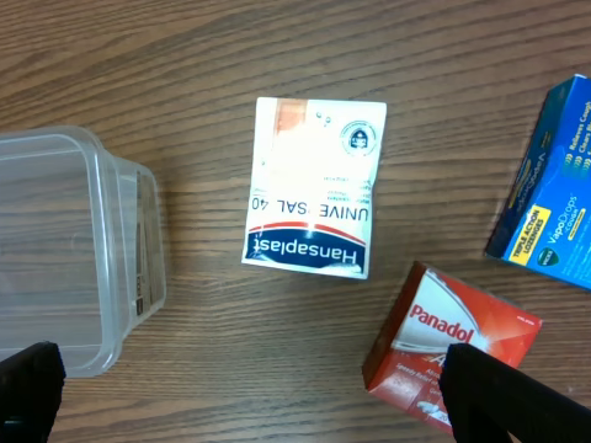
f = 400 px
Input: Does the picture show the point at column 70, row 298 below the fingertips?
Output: no
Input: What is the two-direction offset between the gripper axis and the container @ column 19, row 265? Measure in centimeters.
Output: left 19 cm, down 10 cm
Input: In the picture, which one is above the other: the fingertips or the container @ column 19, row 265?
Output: the container @ column 19, row 265
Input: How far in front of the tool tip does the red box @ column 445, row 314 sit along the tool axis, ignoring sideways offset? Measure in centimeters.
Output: 12 cm
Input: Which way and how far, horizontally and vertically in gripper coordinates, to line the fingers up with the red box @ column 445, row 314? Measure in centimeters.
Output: right 12 cm, down 8 cm
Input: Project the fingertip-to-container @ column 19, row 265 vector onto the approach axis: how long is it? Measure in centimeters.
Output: 21 cm
